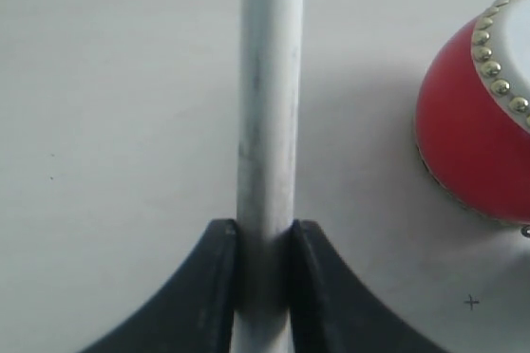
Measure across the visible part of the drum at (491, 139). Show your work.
True span ≈ 13.1 cm
Edges: (491, 6), (491, 217)
Span in the image = 217 − 6 = 211 px
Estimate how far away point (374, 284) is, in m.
0.286
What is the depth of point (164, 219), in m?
0.289
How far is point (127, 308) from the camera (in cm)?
26.1
